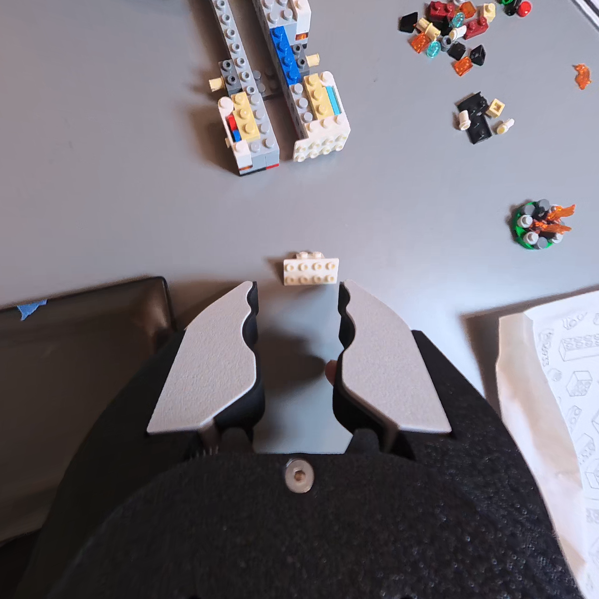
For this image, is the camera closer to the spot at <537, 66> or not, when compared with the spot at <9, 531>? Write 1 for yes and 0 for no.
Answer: 0
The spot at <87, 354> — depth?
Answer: 126 millimetres.
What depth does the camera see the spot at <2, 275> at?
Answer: 135 millimetres or so.
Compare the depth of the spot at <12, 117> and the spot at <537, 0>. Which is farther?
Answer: The spot at <537, 0>, by depth.
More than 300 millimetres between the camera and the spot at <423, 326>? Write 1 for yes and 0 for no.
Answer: 0
